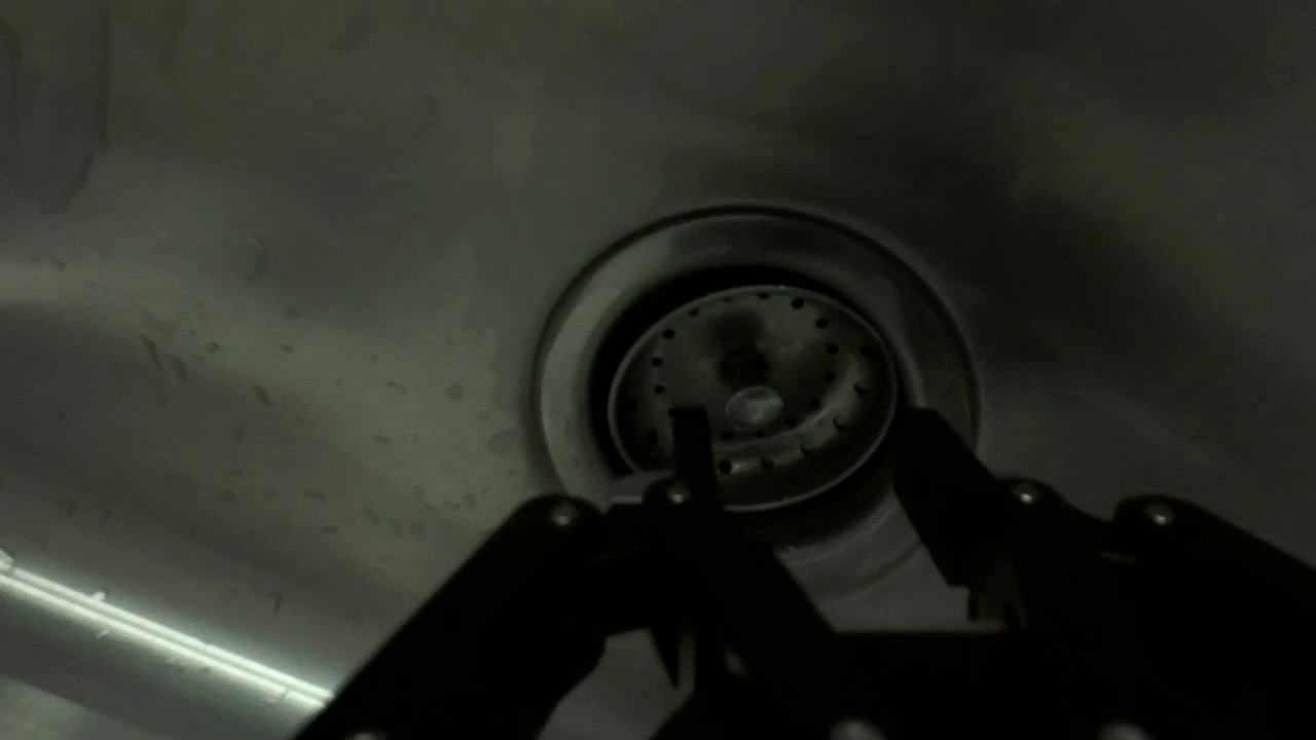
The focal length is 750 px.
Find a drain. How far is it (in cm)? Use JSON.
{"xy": [761, 353], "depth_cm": 20.4}
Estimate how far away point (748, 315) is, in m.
0.197
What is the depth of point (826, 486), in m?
0.216
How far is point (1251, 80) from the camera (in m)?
0.149
